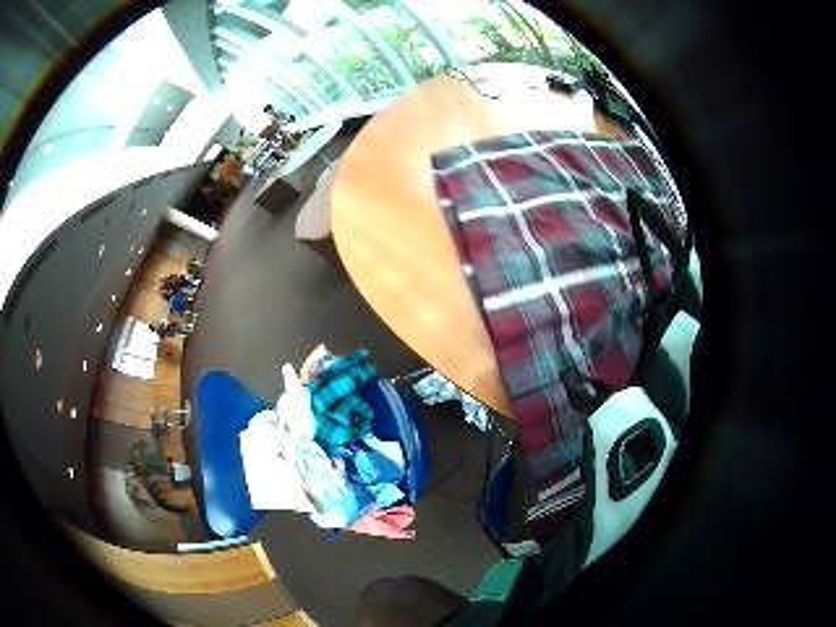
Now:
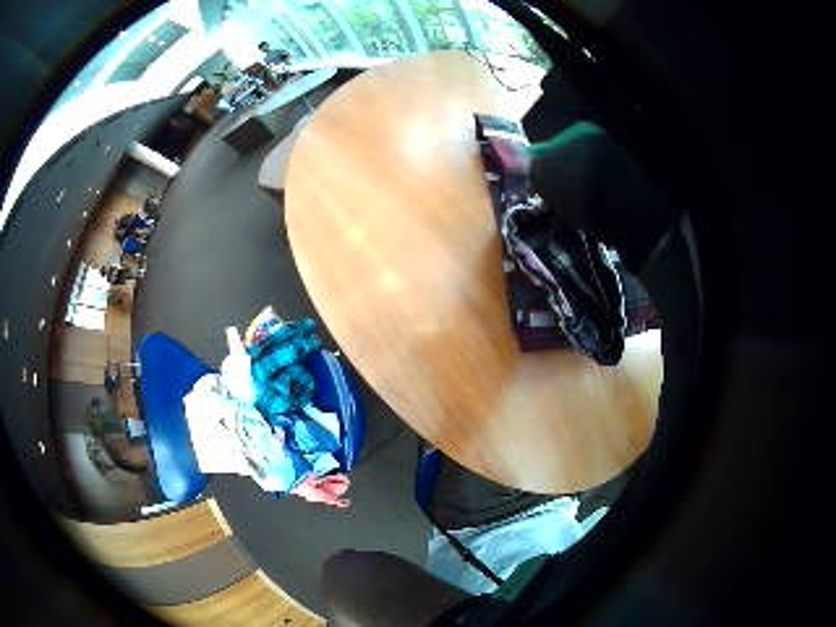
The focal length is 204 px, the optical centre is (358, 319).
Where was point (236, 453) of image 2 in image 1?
[294, 487]
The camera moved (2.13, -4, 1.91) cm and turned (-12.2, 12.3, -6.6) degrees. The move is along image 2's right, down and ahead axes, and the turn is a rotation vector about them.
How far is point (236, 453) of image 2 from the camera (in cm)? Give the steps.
Same point in image 1: (294, 487)
Lens distortion: too large to triangulate
Depth by eye ≈ 41.0 cm
